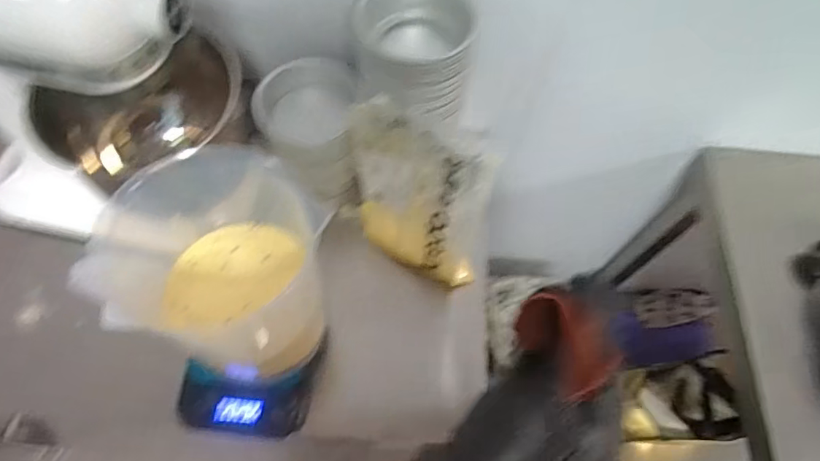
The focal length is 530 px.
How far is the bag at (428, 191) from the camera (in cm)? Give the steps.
Edge pixels: (353, 105), (470, 282)
Real span ≈ 27.2 cm
Span in the image = sqrt((470 - 353)^2 + (282 - 105)^2) = 212 px
Distance = focal length * real span / span in the image = 530 * 27.2 / 212 = 68.0 cm
